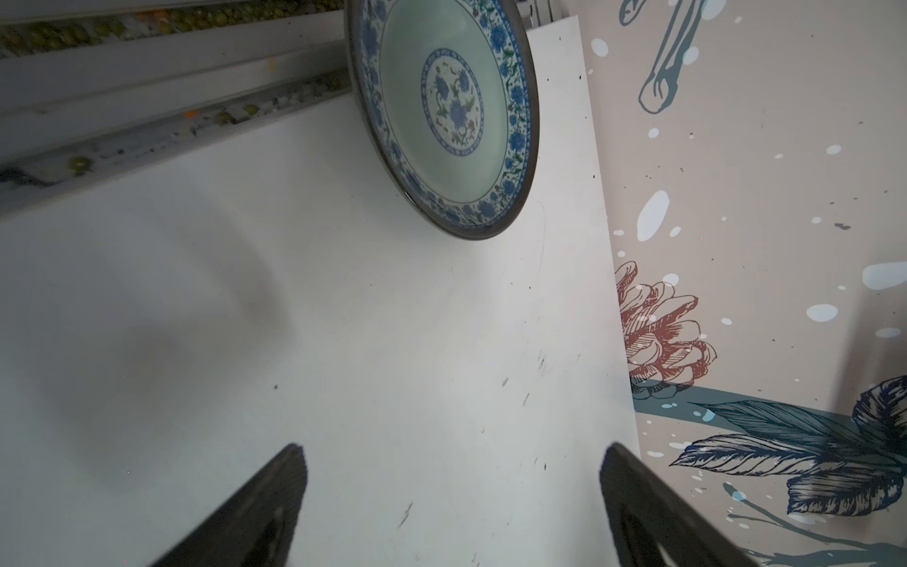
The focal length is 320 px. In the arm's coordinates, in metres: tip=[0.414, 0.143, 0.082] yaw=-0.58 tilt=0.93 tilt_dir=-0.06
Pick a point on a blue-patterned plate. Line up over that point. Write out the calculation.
Blue-patterned plate: pixel (442, 123)
Where the gripper would land: (327, 396)
Gap right in the picture ≈ 0.067 m
Gap up in the picture ≈ 0.126 m
Picture right, in the arm's axes = (cos(yaw), sin(yaw)) = (cos(-0.58), sin(-0.58)) = (0.836, -0.548)
Picture up, in the arm's axes = (-sin(yaw), cos(yaw)) = (0.548, 0.836)
Move = gap right × picture right + gap up × picture up = 0.067 × (0.836, -0.548) + 0.126 × (0.548, 0.836) = (0.125, 0.069) m
Target = tip + move = (0.414, 0.143) + (0.125, 0.069) = (0.539, 0.212) m
Length of the move = √(0.125² + 0.069²) = 0.143 m
Lined up already (within 0.02 m)? 0.143 ≥ 0.02, so no
